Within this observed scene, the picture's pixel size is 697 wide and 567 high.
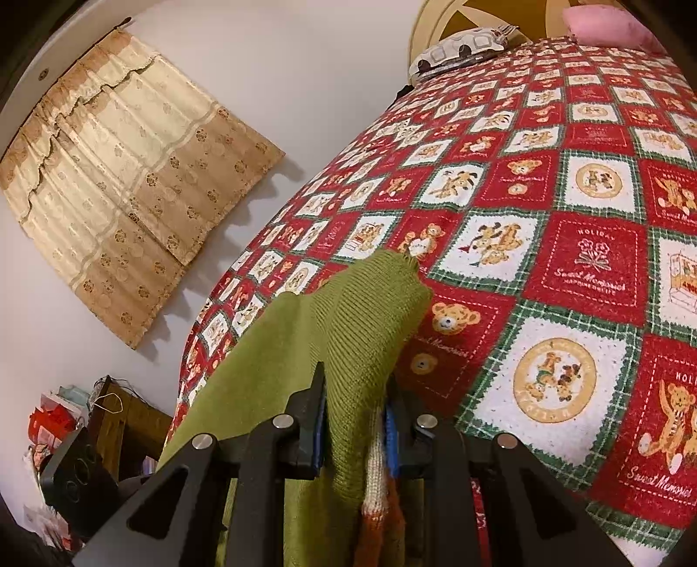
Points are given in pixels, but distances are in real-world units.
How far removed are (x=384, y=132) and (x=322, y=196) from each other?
0.324 meters

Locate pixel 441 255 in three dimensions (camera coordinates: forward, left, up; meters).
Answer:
(0.232, -0.083, 0.042)

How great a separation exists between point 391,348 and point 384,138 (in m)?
0.750

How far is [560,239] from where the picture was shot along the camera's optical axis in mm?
153

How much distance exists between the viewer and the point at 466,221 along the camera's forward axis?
23.6 centimetres

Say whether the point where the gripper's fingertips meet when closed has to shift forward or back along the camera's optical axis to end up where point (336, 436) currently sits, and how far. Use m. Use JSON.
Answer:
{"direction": "back", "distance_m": 0.051}

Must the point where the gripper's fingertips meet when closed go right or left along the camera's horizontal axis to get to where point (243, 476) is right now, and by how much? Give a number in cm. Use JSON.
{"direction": "left", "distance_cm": 2.8}

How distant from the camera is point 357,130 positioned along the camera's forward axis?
68.87 inches

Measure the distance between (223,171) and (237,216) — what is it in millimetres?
306

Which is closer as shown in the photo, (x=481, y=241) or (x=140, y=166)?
(x=481, y=241)

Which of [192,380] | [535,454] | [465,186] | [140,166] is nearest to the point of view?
[535,454]

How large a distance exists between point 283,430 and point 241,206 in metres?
1.680

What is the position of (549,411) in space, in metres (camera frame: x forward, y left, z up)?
(0.104, -0.105, -0.058)

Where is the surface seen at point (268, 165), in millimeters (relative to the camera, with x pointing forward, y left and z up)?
(1452, 507, 839)

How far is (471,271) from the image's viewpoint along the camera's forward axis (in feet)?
0.654

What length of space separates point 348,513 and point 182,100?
1916mm

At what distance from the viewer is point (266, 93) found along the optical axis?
1339 millimetres

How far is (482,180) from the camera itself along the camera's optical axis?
252mm

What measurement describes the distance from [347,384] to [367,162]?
596 millimetres

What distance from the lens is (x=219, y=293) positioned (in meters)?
0.708

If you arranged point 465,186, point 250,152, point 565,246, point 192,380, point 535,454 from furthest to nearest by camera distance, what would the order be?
point 250,152 → point 192,380 → point 465,186 → point 565,246 → point 535,454

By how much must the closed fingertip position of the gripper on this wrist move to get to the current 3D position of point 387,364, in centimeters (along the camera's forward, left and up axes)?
(-4.1, -1.1, 1.5)

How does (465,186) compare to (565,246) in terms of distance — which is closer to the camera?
(565,246)

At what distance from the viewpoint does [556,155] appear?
0.188m

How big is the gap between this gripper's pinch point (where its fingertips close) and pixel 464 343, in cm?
8.5

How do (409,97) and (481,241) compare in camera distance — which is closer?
(481,241)

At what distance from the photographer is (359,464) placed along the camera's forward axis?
76 millimetres
